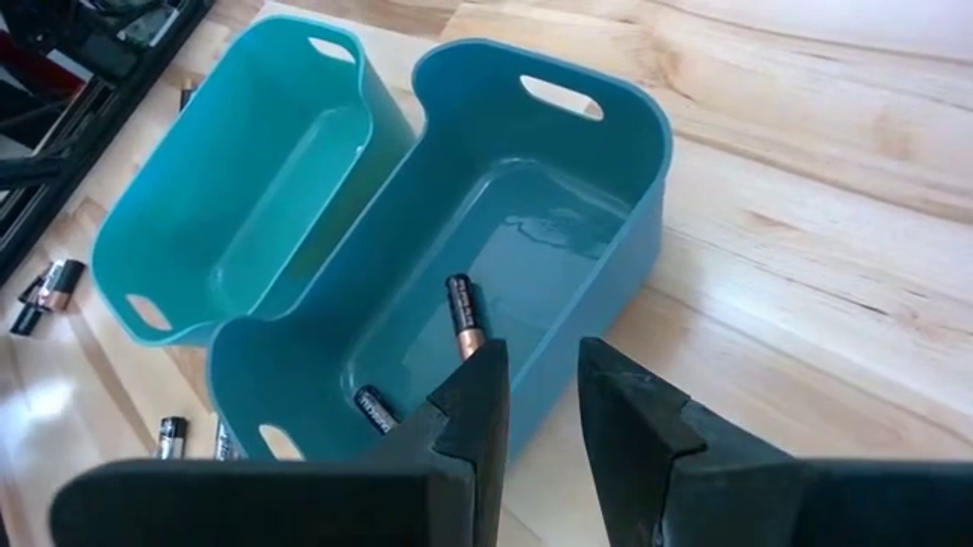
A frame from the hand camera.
- To make the dark Duracell battery near (x=467, y=327) bump the silver-and-black battery near (x=174, y=426) by a sideways shove, should the shove go leftward or rightward, as the camera sees it?
- leftward
- Taking horizontal pixel position as a number rising toward the right, does the dark Duracell battery near (x=467, y=327) score lower than the silver-and-black battery near (x=174, y=426)?
- no
